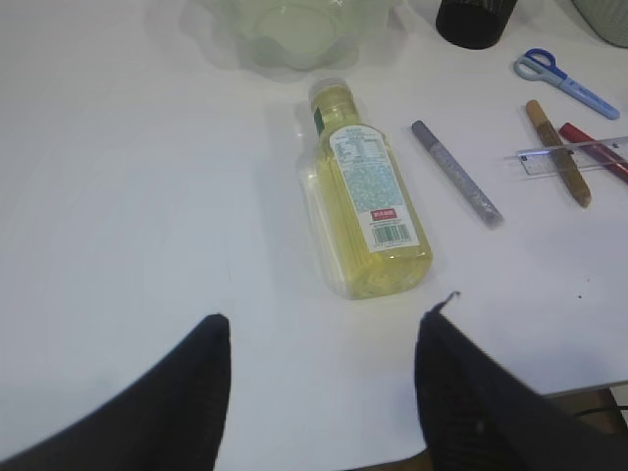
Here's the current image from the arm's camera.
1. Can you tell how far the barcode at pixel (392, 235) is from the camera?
338 millimetres
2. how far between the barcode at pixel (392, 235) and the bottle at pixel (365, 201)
33 millimetres
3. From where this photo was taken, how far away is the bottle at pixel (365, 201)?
354 millimetres
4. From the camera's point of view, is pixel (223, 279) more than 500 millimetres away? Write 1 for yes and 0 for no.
0
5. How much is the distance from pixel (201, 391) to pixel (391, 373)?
276 millimetres
